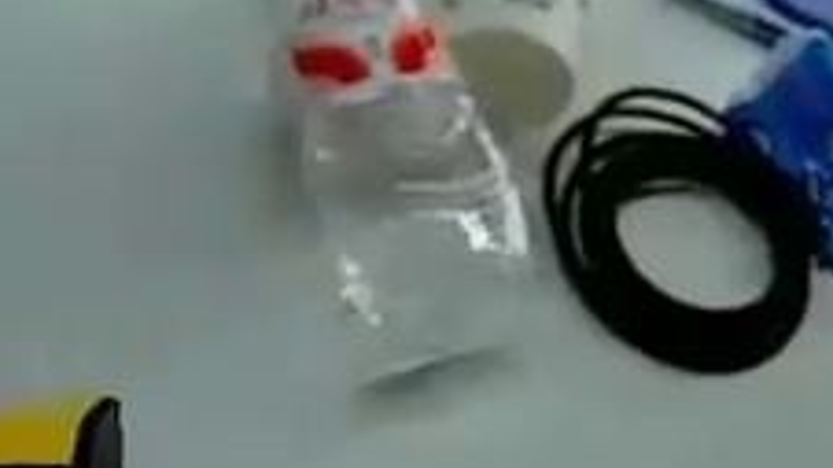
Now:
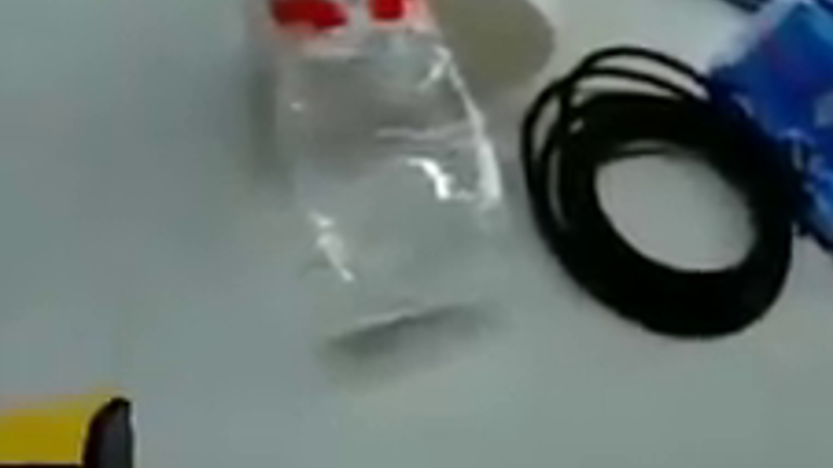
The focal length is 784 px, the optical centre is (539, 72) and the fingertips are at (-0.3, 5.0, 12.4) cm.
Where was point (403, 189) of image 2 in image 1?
[433, 239]
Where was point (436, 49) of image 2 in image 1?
[459, 99]
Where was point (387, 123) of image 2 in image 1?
[411, 176]
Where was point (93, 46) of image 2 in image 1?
[114, 94]
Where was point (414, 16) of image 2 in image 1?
[436, 65]
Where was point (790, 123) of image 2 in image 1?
[806, 156]
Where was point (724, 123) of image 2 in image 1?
[741, 159]
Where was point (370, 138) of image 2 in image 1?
[395, 189]
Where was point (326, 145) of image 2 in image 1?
[350, 194]
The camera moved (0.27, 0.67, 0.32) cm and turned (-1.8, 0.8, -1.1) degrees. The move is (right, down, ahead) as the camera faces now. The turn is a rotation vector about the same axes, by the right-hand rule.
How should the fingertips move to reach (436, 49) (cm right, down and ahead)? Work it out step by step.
Match in image 1: (459, 99)
Lens distortion: small
Corrected for the turn = (459, 99) rotated by (1.8, -0.8, 1.1) degrees = (448, 73)
Shift in y = 73 - 49 = 24 px
Pixels from centre = 73 - 72 = 1 px
Depth = (focal length * move down - pixels from centre * move ahead) / shift = (784 * 0.67 - 1 * 0.32) / 24 = (525.28 - 0.32) / 24 = 524.96 / 24 = 21.9 cm
Right of the camera = (x - centre x) * depth / focal length = (436 - 539) * 21.9 / 784 = -2.9 cm
Down from the camera = (y - centre y) * depth / focal length = (49 - 72) * 21.9 / 784 = -0.6 cm
Offset = (right, down, depth) - fingertips = (-2.9, -0.6, 21.9) - (-0.3, 5.0, 12.4) = (-2.6, -5.6, 9.5) cm
Between the fingers? no
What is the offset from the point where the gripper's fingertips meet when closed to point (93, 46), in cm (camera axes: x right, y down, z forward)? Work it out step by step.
Match in image 1: (114, 94)
Lens distortion: too large to triangulate
Estimated depth ≈ 24.1 cm
Right of the camera ≈ -15.5 cm
Down from the camera ≈ -0.9 cm
Offset = (right, down, depth) - fingertips = (-15.5, -0.9, 24.1) - (-0.3, 5.0, 12.4) = (-15.2, -5.9, 11.7) cm
Between the fingers? no
